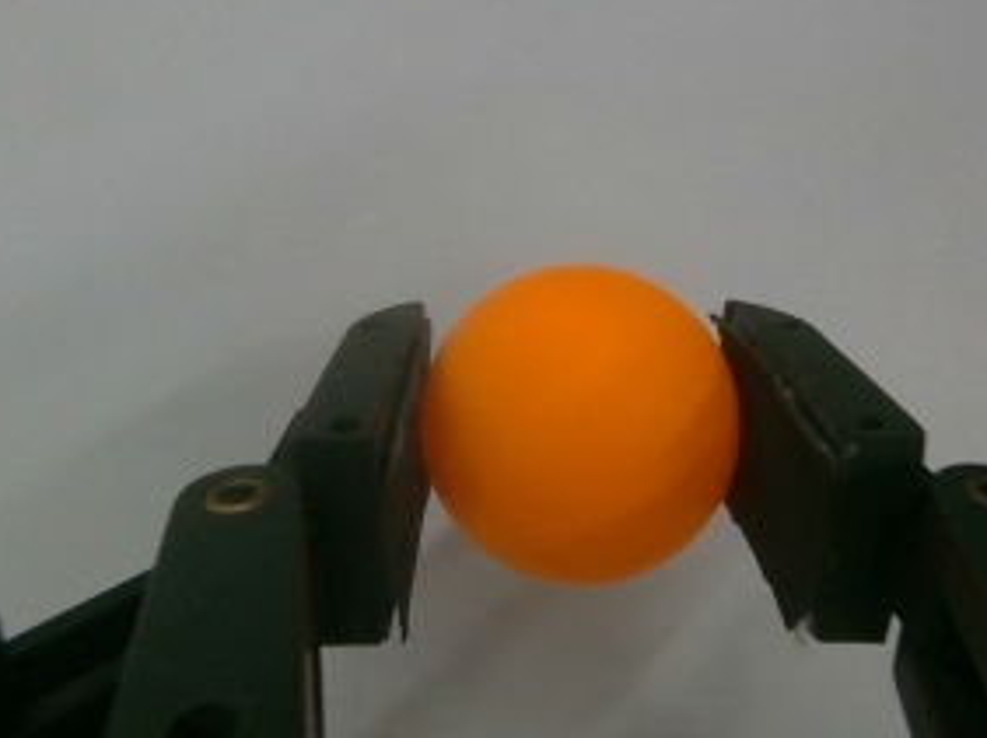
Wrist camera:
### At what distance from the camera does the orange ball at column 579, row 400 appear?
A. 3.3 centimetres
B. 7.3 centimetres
B

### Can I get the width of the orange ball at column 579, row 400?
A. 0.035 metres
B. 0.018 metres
A

